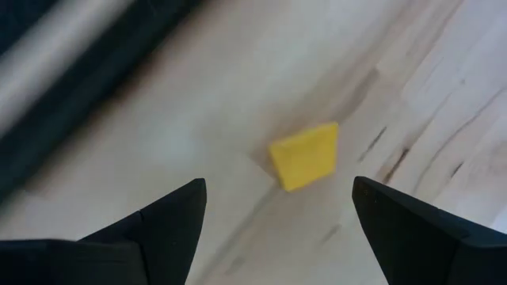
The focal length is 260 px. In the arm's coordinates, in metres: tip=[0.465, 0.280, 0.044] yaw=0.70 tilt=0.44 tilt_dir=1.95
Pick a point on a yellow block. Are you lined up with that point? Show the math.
Yellow block: pixel (303, 153)
Where the gripper would land: (264, 183)
Gap right in the picture ~ 0.016 m
Gap up in the picture ~ 0.016 m
Picture right, in the arm's axes = (cos(yaw), sin(yaw)) = (cos(0.70), sin(0.70)) = (0.765, 0.644)
Picture up, in the arm's axes = (-sin(yaw), cos(yaw)) = (-0.644, 0.765)
Move = gap right * picture right + gap up * picture up = 0.016 * (0.765, 0.644) + 0.016 * (-0.644, 0.765) = (0.002, 0.023) m
Target = tip + move = (0.465, 0.280) + (0.002, 0.023) = (0.467, 0.303) m
Distance to move = sqrt(0.002**2 + 0.023**2) = 0.023 m
Lined up (within 0.02 m)? 0.023 >= 0.02, so no
